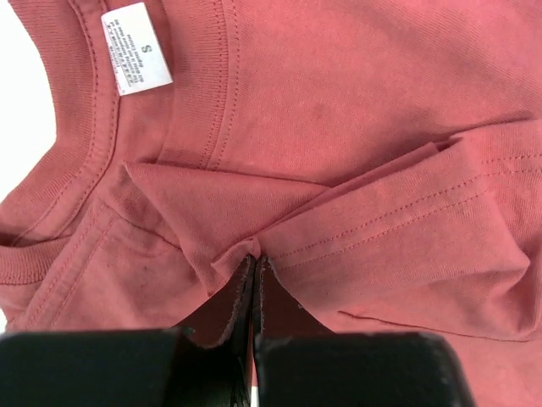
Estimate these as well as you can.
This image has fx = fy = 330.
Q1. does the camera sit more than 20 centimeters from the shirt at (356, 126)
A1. no

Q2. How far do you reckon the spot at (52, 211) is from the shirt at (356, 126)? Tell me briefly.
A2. 13.6 centimeters

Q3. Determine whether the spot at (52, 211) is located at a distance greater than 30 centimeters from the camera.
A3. no

